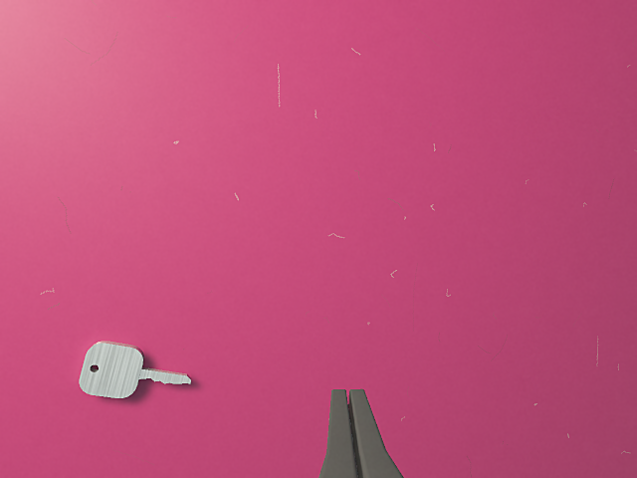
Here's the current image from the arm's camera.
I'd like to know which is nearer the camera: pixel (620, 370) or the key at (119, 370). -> the key at (119, 370)
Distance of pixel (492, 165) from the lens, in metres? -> 0.243 metres
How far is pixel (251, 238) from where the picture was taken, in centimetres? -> 20.7 centimetres
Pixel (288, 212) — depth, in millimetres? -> 211 millimetres
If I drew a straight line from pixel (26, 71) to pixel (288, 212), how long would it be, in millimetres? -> 143 millimetres
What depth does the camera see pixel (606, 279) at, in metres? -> 0.273 metres
